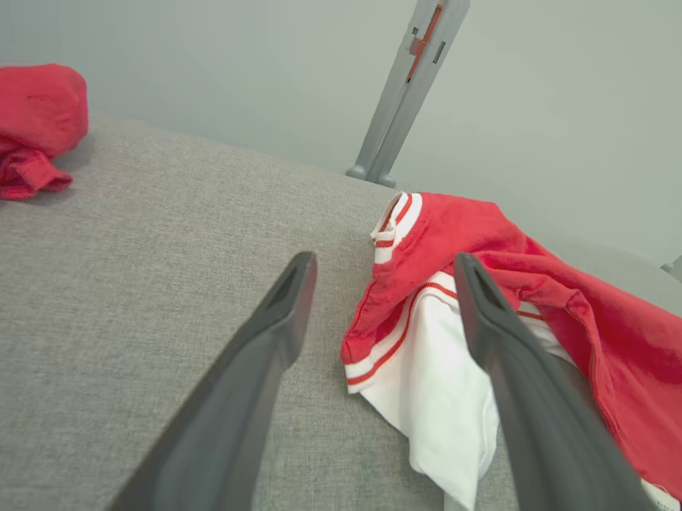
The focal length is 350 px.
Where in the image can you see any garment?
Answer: (629, 355)
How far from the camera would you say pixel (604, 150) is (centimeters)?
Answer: 68.6
